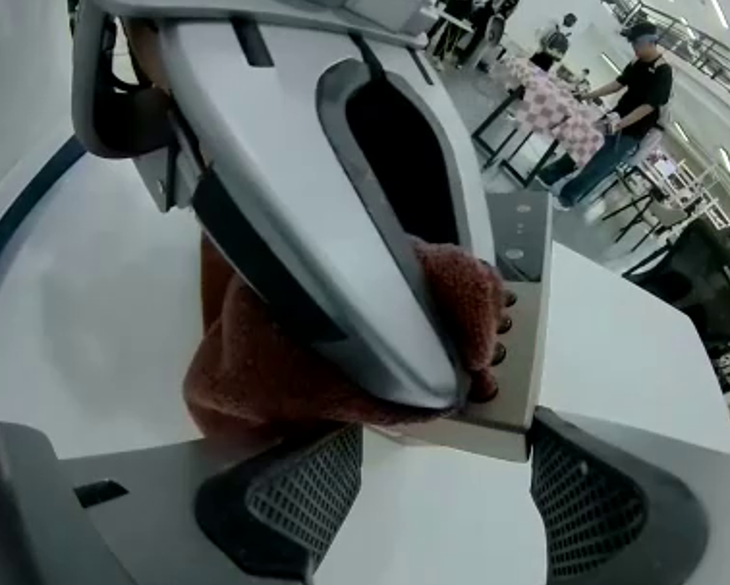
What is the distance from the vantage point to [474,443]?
0.07 m

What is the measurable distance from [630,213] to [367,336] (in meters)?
4.50

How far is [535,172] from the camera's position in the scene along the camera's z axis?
2.20 metres

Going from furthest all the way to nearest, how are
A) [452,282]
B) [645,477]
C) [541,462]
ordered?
1. [452,282]
2. [541,462]
3. [645,477]

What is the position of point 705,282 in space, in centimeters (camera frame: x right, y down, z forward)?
(124.0, -1.0, 61.7)

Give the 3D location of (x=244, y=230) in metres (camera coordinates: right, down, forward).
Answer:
(-0.027, -0.013, 0.064)

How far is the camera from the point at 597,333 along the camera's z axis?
0.29 metres

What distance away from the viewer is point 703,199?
233.2 cm

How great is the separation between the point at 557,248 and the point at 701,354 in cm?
62.1

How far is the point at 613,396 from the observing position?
0.25m

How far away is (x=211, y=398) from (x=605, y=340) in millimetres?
408

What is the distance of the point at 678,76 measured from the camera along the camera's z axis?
2.15m

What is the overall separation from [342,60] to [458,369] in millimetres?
98

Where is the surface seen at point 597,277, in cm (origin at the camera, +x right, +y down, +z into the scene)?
(35.2, -1.9, 35.3)

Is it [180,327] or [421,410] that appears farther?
[180,327]

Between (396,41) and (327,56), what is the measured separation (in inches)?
1.59

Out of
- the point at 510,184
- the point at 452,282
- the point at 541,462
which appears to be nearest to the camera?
the point at 541,462

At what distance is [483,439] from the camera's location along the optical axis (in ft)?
0.21

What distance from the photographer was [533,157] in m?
2.52

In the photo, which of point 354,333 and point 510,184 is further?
point 510,184

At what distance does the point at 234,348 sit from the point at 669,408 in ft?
1.78

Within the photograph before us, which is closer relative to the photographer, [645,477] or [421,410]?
[645,477]

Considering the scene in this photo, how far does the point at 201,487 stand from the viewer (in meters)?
0.04
